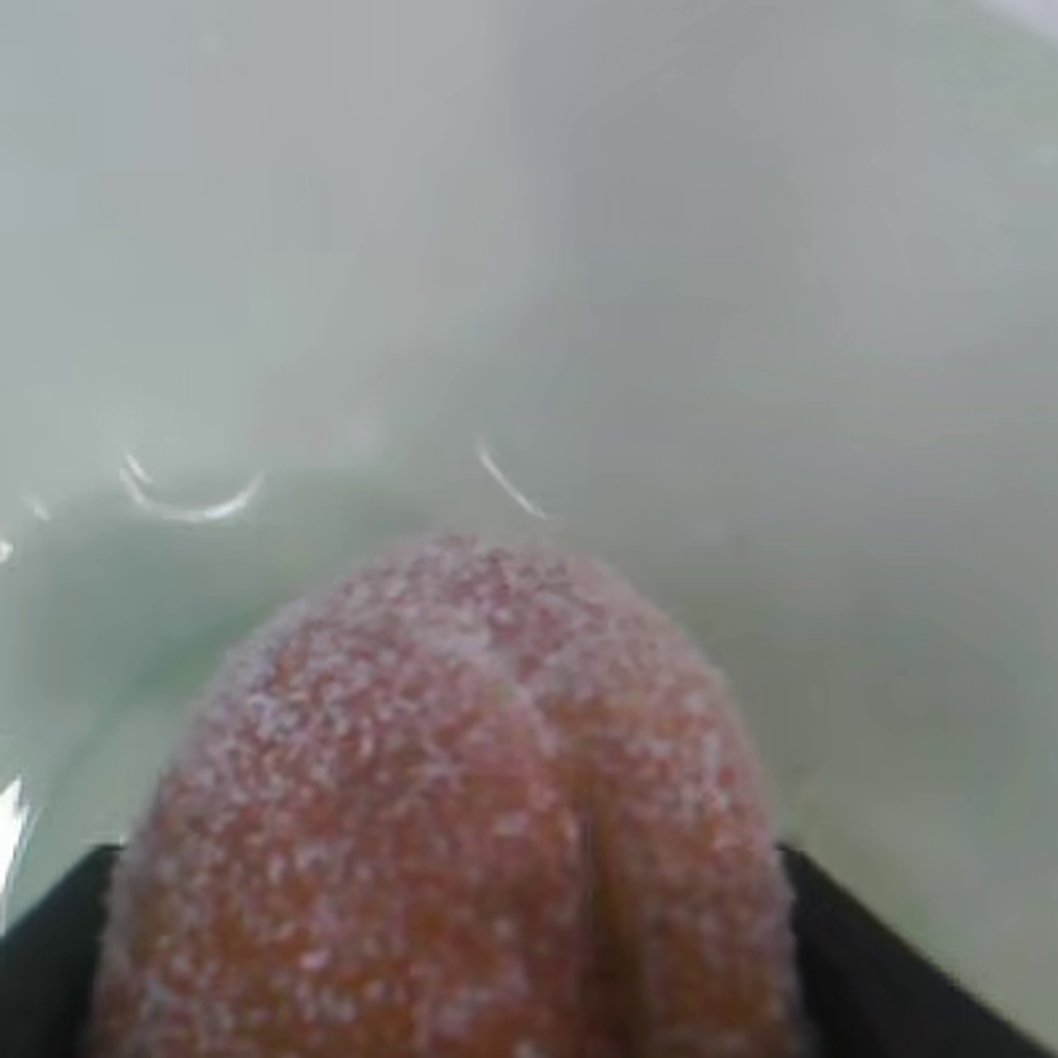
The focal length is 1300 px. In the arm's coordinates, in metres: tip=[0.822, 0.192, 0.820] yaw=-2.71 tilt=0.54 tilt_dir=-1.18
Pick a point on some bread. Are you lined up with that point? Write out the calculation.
Bread: pixel (445, 931)
Spot straight below the gripper: (444, 938)
Offset right in the image ~ -0.001 m
Offset up in the image ~ 0.004 m
Image right, in the arm's axes = (cos(yaw), sin(yaw)) = (cos(-2.71), sin(-2.71)) = (-0.908, -0.418)
Image up, in the arm's axes = (-sin(yaw), cos(yaw)) = (0.418, -0.908)
Move = offset right * image right + offset up * image up = -0.001 * (-0.908, -0.418) + 0.004 * (0.418, -0.908) = (0.003, -0.003) m
Goal = tip + move = (0.822, 0.192) + (0.003, -0.003) = (0.825, 0.189) m
Length of the move = sqrt(0.003**2 + (-0.003)**2) = 0.004 m
Lined up (within 0.02 m)? 0.004 < 0.02, so yes
